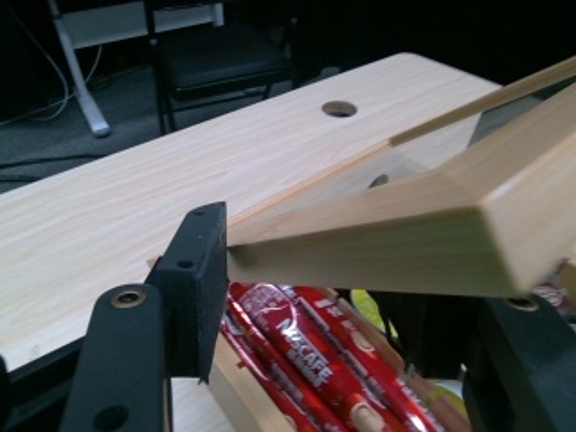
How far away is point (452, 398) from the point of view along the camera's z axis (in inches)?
7.66

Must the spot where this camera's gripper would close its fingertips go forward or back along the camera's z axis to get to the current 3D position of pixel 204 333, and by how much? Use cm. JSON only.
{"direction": "back", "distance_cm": 3.5}

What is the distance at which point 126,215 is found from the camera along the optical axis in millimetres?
387

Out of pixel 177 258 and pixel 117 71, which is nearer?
pixel 177 258

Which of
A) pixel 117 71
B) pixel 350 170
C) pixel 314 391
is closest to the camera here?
pixel 314 391

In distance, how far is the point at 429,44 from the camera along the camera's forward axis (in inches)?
53.17

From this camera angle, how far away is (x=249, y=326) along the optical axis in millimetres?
221

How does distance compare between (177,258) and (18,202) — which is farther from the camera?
(18,202)

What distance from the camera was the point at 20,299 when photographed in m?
0.310

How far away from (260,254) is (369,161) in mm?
239

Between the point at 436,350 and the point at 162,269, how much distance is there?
0.186 feet

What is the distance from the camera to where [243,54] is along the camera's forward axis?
1.227 m

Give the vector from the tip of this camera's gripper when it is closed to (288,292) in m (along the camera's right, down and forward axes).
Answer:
(-0.003, 0.037, 0.113)

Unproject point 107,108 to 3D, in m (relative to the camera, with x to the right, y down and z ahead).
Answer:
(-0.878, -0.519, 1.847)

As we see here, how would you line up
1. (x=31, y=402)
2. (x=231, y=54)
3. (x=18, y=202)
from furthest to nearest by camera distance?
1. (x=231, y=54)
2. (x=18, y=202)
3. (x=31, y=402)

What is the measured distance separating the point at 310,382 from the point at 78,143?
5.700ft

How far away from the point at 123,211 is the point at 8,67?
1511 millimetres

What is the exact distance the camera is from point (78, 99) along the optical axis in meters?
1.860

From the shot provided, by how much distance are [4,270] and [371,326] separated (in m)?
0.317

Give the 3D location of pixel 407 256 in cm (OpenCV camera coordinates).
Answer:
(1.9, 0.6, 6.2)

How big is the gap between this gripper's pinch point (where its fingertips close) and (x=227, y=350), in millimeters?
118

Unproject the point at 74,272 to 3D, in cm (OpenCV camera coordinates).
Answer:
(-18.7, 5.0, 33.2)

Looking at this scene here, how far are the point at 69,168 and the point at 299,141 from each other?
4.364 ft

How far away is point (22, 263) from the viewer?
13.31 inches

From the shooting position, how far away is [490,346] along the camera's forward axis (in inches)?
2.61

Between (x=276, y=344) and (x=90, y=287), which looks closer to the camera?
(x=276, y=344)

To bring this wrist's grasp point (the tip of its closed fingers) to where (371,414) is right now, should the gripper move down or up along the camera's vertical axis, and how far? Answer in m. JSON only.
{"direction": "down", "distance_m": 0.084}
